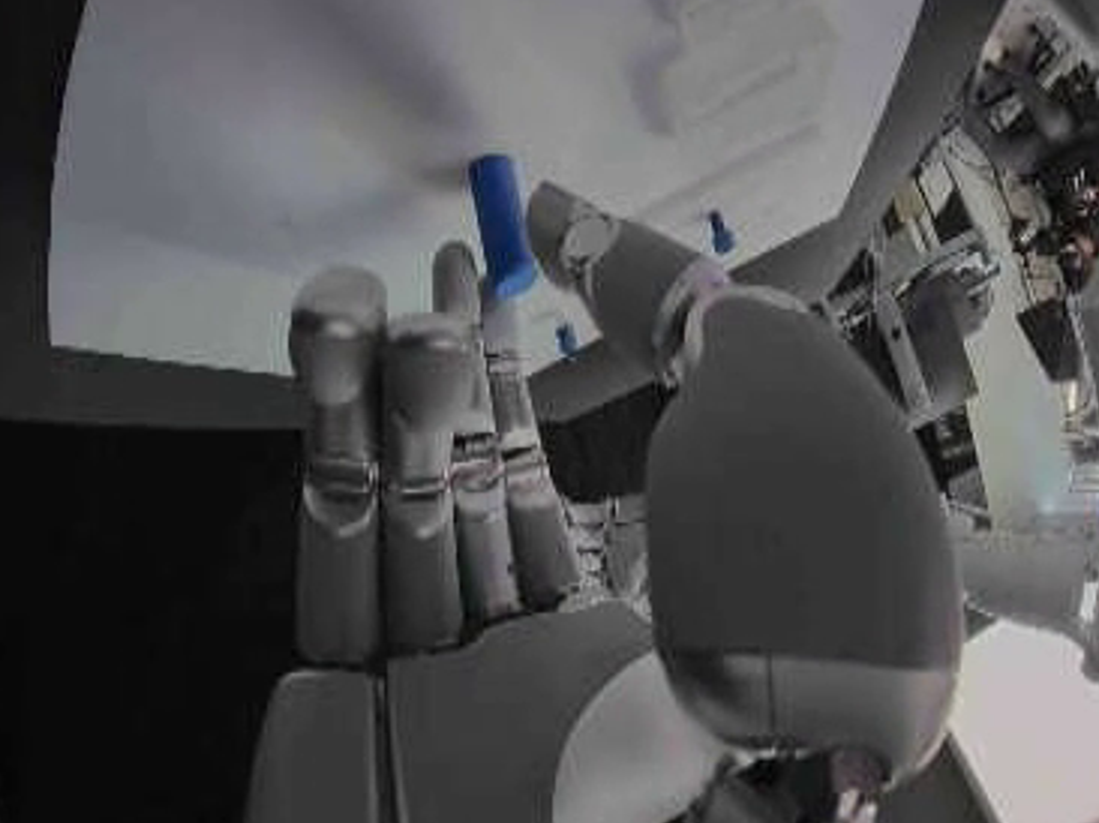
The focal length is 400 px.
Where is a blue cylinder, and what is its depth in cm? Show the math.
Pixel: (511, 265)
Edges: (489, 154), (516, 293)
Apparent size = √((516 - 489)² + (293 - 154)²) = 142 px
Actual size ≈ 4.1 cm
Distance from the camera = focal length × actual size / apparent size = 400 × 4.1 / 142 = 11.5 cm
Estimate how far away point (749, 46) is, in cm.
13.0
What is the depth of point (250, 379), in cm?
23.1
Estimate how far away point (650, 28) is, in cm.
11.4
